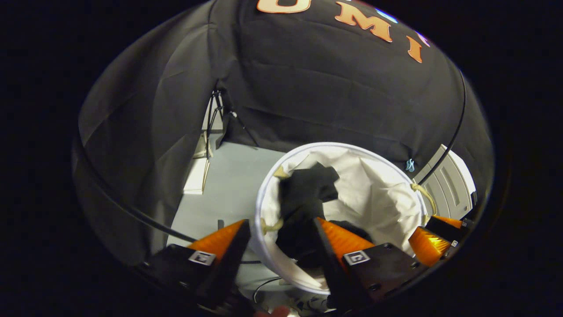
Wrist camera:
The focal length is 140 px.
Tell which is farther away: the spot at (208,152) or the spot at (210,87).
The spot at (208,152)
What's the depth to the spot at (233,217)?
60.7 cm
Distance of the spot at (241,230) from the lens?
11.2 cm
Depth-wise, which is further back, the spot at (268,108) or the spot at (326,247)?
The spot at (268,108)
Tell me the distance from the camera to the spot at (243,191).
70.5 cm
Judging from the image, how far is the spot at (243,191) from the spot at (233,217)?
16.4 cm
